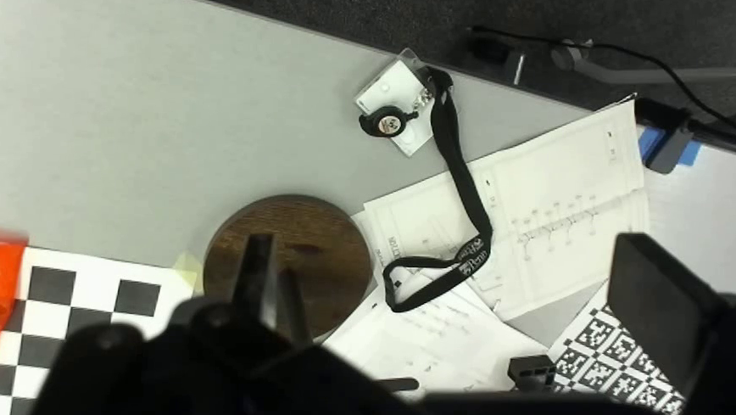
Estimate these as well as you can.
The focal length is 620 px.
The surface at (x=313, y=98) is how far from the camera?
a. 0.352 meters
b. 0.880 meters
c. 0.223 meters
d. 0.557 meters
d.
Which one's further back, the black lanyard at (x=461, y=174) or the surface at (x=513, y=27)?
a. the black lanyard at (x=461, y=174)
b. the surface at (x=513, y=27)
b.
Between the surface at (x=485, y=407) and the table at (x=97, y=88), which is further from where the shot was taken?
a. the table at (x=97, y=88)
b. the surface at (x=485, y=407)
a.
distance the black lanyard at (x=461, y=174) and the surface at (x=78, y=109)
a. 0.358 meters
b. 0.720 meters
a.
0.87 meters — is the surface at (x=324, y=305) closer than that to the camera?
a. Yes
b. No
a.
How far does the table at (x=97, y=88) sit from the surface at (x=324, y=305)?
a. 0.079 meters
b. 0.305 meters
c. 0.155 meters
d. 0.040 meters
b.
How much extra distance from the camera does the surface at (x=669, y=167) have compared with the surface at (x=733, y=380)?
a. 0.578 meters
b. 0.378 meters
a.
